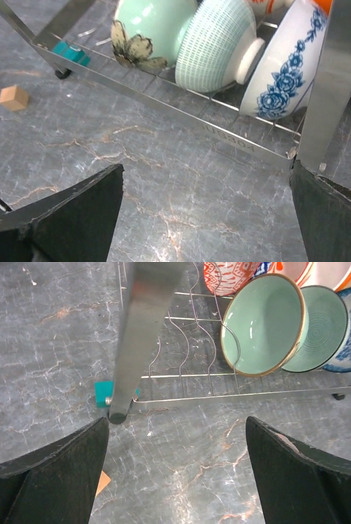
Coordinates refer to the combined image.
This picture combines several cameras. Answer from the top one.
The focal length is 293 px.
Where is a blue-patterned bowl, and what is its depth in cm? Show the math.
Location: (286, 69)
Edges: (264, 119), (319, 7)
Size in pixels = sqrt((319 - 264)**2 + (119 - 7)**2) = 125 px
Actual size ~ 9.7 cm
Distance = focal length * actual size / size in pixels = 293 * 9.7 / 125 = 22.7 cm
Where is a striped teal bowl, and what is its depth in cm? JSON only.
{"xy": [216, 37], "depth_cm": 24.9}
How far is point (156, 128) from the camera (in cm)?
37.0
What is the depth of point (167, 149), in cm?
35.3
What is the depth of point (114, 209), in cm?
13.4
